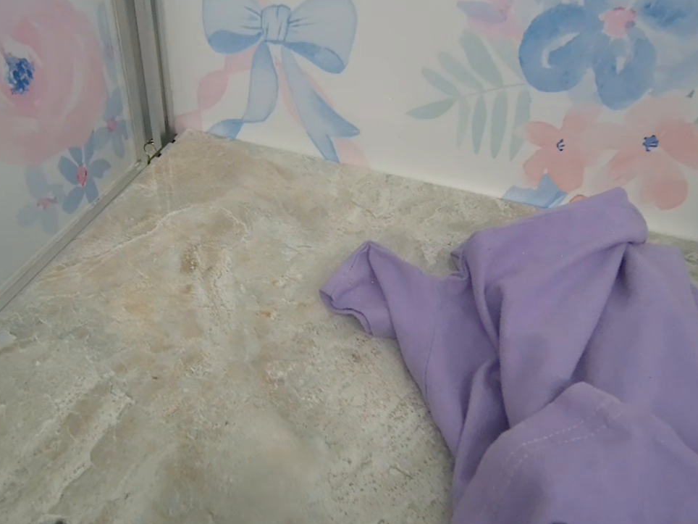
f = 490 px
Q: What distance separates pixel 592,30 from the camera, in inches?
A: Close to 16 inches.
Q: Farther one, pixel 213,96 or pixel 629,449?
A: pixel 213,96
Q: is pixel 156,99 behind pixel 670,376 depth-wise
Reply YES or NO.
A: YES.
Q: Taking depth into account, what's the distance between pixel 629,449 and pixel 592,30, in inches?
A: Best guess: 12 inches.
